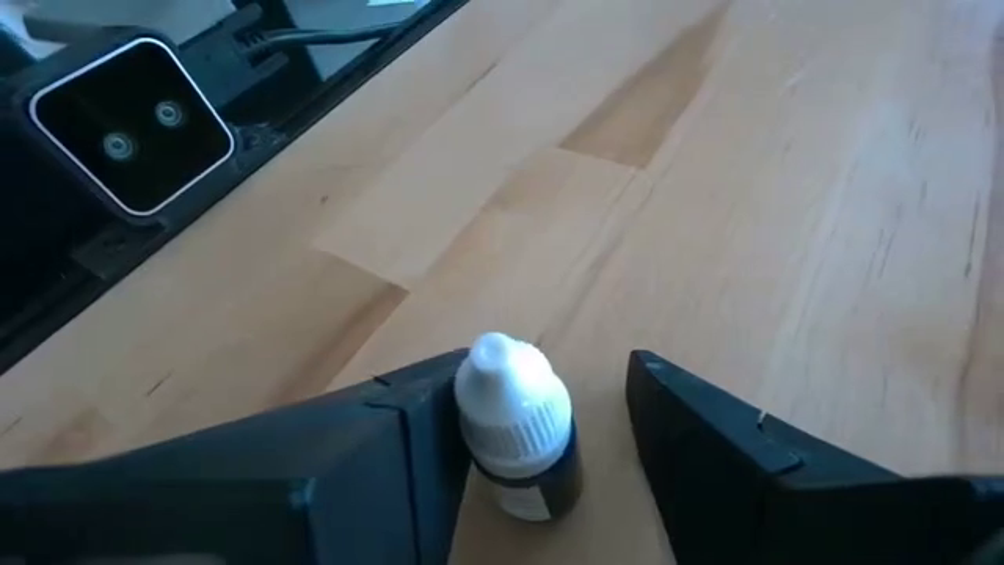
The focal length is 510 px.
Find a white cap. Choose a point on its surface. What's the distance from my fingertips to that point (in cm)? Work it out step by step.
Where the fingertips would meet: at (561, 370), depth ≈ 10.9 cm
White cap: at (513, 402), depth ≈ 7.7 cm
Ahead = object depth - fingertip depth = 7.7 - 10.9 = -3.2 cm
Right of the fingertips ≈ -1.0 cm
Down from the fingertips ≈ -0.1 cm
Distance = √(ahead² + right² + down²) = √((-3.2)² + (-1.0)² + (-0.1)²) = 3.4 cm
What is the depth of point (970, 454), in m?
0.085
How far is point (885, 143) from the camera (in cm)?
12.7
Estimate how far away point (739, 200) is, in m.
0.124
